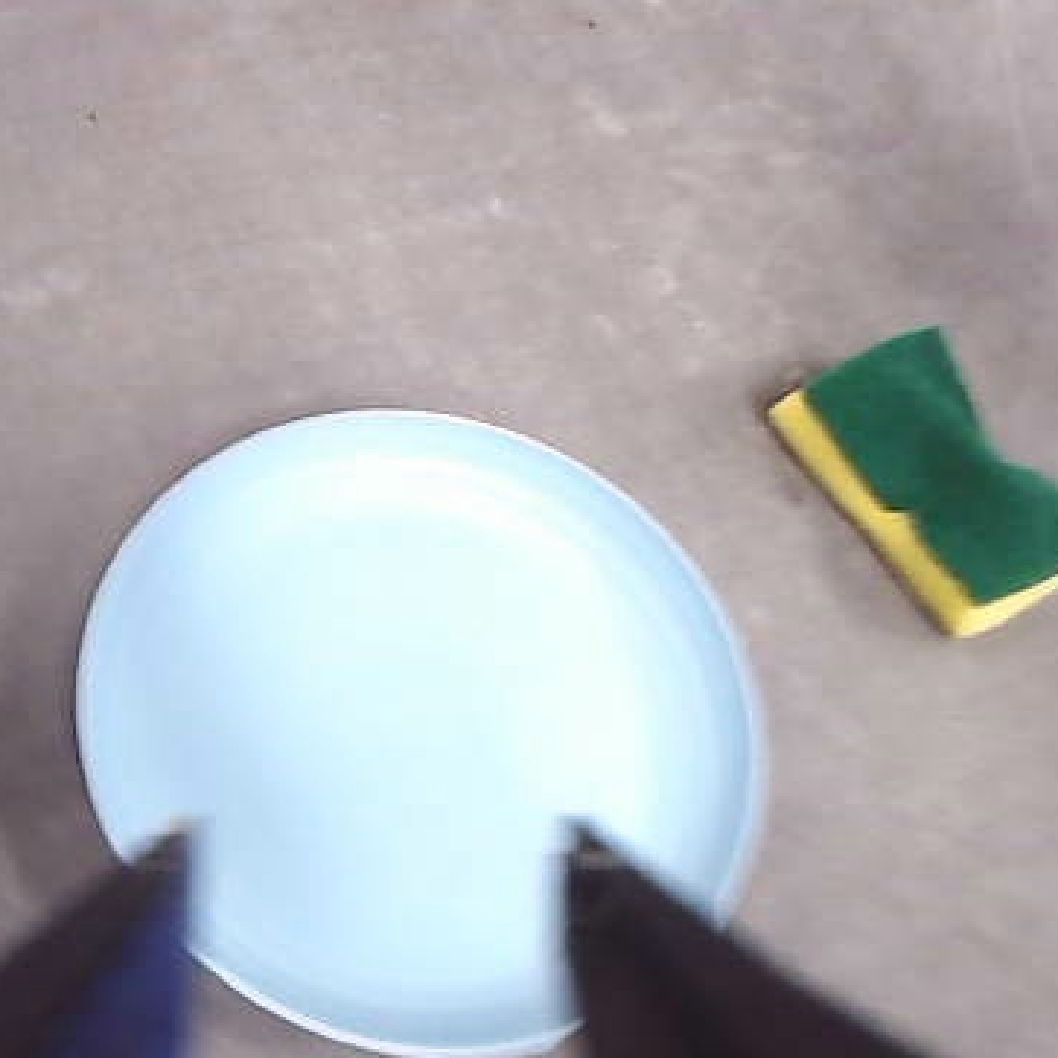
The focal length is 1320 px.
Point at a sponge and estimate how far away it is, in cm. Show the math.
Location: (974, 529)
Endpoints: (847, 362), (1045, 596)
Apparent size = sqrt((1045 - 847)^2 + (596 - 362)^2) = 307 px
Actual size: about 10.3 cm
Depth = focal length * actual size / apparent size = 1320 * 10.3 / 307 = 44.3 cm
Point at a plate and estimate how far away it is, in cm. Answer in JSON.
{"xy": [392, 645], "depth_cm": 41.4}
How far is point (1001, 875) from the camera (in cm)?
42.0
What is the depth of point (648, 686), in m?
0.420
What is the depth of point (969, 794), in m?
0.433
